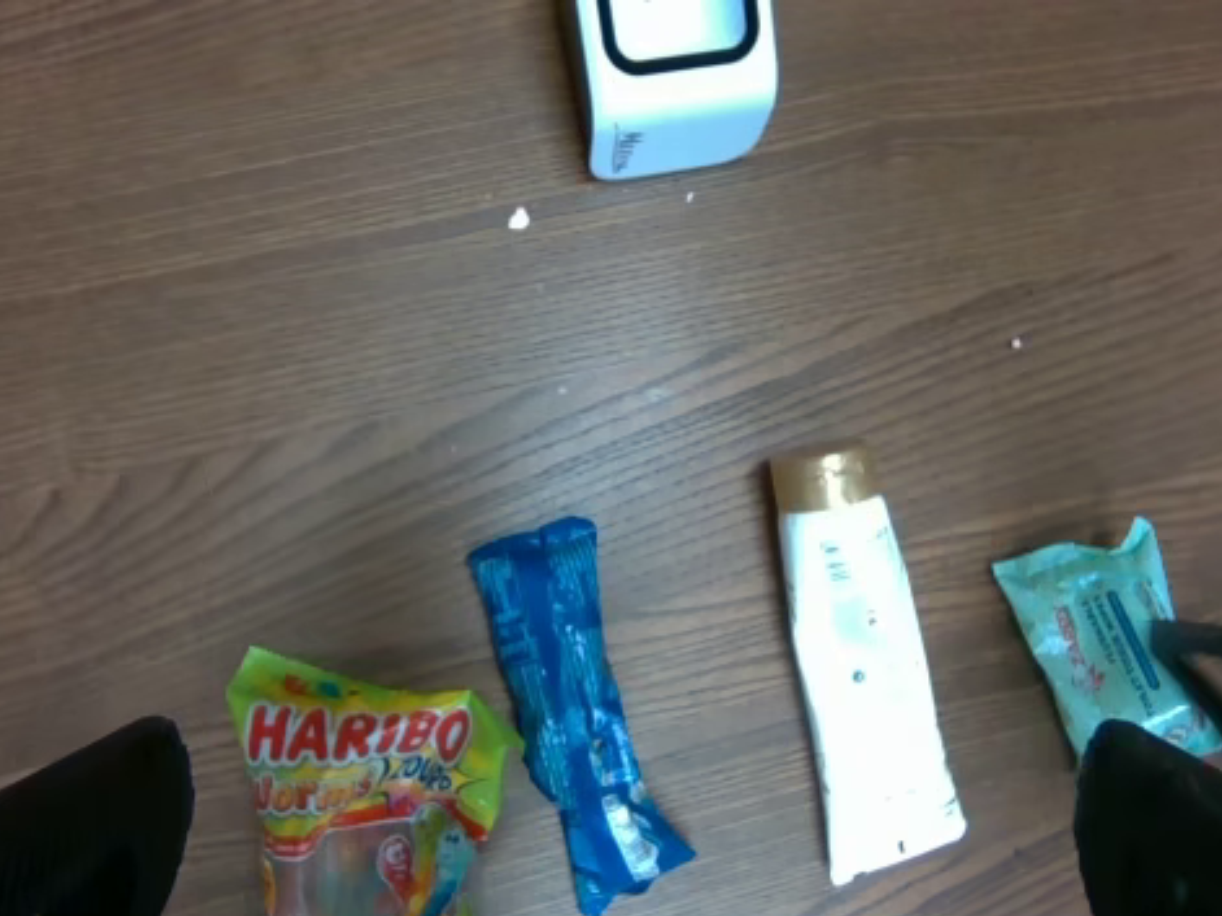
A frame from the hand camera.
Which of the white tube or the crinkly green packet near (1088, 592) would come nearer the other if slid leftward in the camera's view?
the crinkly green packet

With the camera looking straight north, which compass direction, east or west, leads from the white tube toward the crinkly green packet near (1088, 592)?
east

